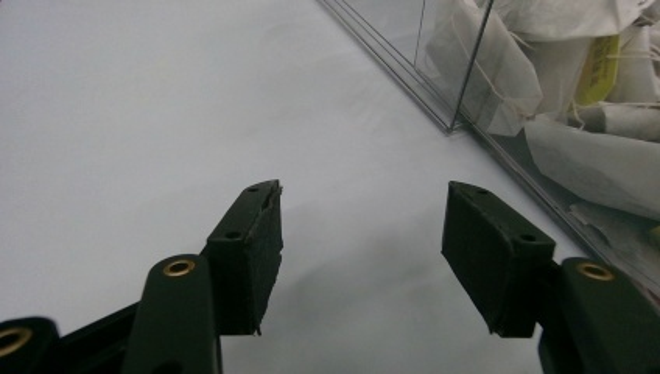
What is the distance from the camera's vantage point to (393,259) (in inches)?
4.83

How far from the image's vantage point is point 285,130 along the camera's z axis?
0.542 ft

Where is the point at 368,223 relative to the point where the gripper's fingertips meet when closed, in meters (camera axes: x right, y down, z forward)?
(0.005, 0.007, 0.018)

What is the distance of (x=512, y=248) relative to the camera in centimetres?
6.4

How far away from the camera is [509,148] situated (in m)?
0.146

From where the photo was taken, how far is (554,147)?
112mm

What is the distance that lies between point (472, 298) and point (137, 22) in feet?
0.893

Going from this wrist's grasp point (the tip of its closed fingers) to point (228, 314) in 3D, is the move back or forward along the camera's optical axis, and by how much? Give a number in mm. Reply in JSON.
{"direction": "back", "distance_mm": 45}

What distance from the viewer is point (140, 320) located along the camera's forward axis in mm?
50

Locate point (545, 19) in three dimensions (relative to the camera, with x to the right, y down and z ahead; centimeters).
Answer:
(7.2, -5.6, 11.1)

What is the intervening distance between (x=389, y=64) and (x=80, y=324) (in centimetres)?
18.3

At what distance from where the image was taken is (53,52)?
219 millimetres

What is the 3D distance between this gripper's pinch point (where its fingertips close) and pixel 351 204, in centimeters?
2.4

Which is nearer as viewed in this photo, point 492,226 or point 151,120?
point 492,226

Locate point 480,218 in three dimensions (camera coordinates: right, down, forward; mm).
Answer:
(34, 7, 77)

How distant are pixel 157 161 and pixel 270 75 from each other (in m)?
0.078

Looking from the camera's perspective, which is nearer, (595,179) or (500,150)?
(595,179)

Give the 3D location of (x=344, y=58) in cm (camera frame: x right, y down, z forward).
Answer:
(0.9, -7.6, 19.9)

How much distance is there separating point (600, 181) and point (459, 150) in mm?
57

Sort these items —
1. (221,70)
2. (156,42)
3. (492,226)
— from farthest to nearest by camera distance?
(156,42) > (221,70) > (492,226)

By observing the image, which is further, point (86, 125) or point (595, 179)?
point (86, 125)

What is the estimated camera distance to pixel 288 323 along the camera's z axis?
0.111 meters

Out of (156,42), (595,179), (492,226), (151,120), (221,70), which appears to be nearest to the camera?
(492,226)

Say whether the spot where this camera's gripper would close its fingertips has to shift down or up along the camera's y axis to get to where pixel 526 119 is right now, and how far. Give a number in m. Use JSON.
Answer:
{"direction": "up", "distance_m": 0.032}

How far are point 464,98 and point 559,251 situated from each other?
7.2 centimetres

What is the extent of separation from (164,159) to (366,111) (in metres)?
0.100

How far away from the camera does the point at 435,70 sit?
7.30 inches
